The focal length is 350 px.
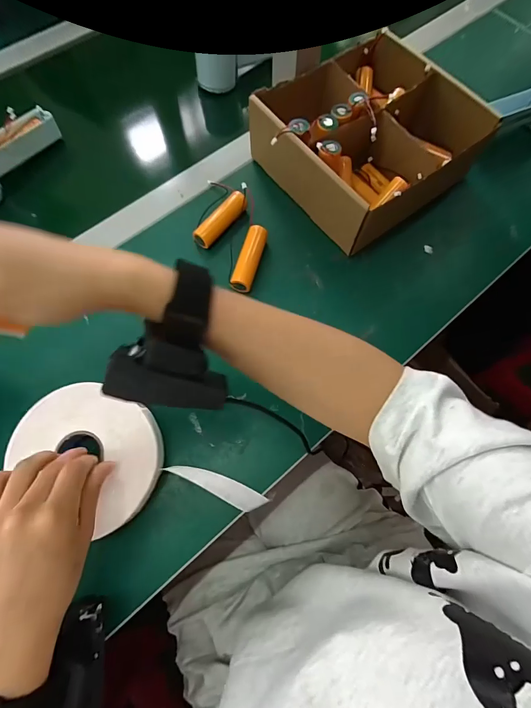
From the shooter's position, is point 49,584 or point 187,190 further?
point 187,190

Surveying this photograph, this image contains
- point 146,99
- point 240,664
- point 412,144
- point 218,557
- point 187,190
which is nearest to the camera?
point 240,664

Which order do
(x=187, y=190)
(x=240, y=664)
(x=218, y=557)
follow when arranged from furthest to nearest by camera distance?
1. (x=218, y=557)
2. (x=187, y=190)
3. (x=240, y=664)

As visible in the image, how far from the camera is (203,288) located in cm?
20.6

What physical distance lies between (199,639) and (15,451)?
308 mm

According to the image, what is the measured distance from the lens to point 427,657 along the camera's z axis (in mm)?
163

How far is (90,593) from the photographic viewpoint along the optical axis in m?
0.266

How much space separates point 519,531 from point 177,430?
255 millimetres

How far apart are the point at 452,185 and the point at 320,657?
0.477 m

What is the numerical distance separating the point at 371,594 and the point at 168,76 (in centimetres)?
80.3

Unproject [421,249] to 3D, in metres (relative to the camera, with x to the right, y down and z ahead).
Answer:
(0.174, -0.116, 0.385)

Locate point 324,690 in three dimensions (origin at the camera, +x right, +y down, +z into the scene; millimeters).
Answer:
(33, 188, 192)

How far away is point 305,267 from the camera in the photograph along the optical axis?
374 millimetres

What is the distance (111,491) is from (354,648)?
0.666 ft

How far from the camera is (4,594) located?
203mm

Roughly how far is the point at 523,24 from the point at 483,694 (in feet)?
2.628

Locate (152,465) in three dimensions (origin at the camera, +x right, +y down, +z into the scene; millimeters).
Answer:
(-93, 92, 285)

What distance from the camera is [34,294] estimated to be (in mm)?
173

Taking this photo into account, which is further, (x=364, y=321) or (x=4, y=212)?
(x=4, y=212)

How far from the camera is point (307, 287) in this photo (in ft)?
1.206

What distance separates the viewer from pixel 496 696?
136 mm

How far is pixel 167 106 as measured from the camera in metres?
0.655

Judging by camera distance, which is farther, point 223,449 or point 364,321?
point 364,321
